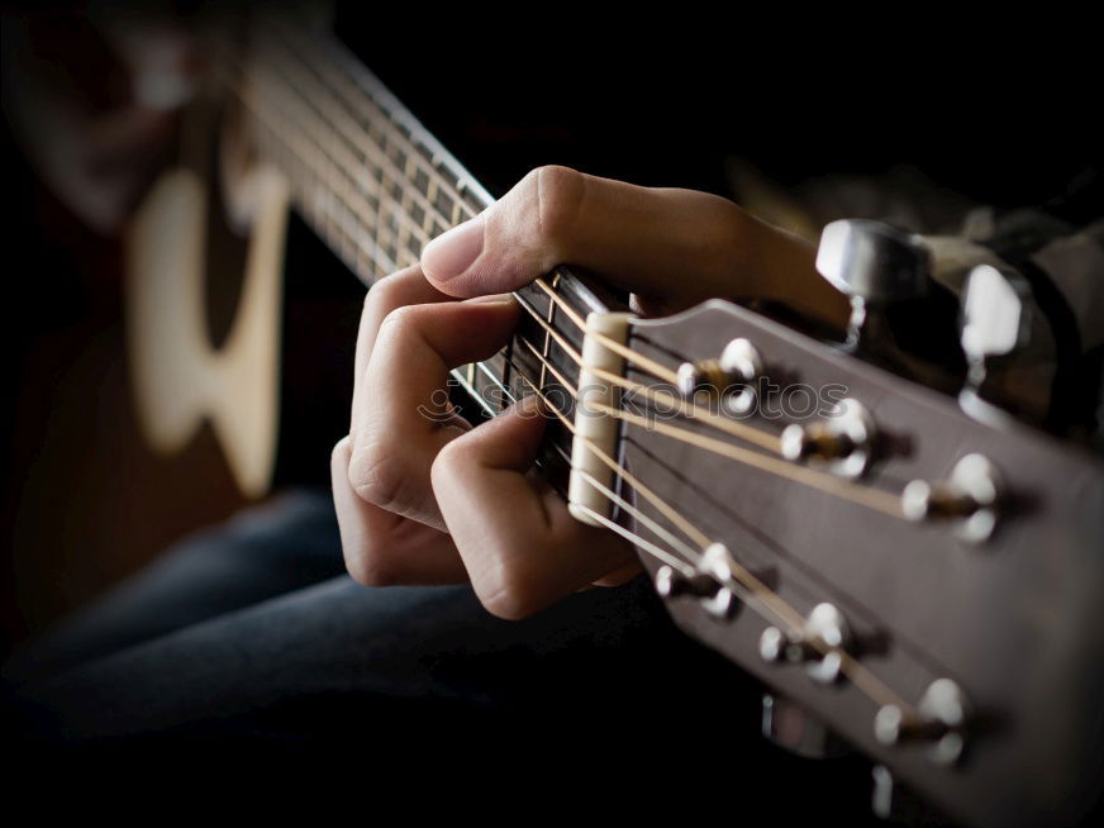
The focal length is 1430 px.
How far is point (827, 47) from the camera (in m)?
0.496
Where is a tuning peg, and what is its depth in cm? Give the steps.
Position in the image: (991, 332)
Endpoints: (979, 414), (1000, 269)
Apparent span = √((1000 − 979)² + (414 − 269)²) = 147 px
Real span ≈ 2.9 cm
Depth = focal length × real span ÷ apparent span = 1430 × 2.9 ÷ 147 = 28.2 cm
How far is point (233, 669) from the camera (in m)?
0.507
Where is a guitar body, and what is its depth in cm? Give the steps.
Position in the image: (185, 334)
Endpoints: (190, 170), (246, 494)
Apparent span = √((246 − 190)² + (494 − 170)²) = 329 px
Real span ≈ 17.4 cm
Depth = focal length × real span ÷ apparent span = 1430 × 17.4 ÷ 329 = 75.6 cm
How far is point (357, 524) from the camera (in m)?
0.448
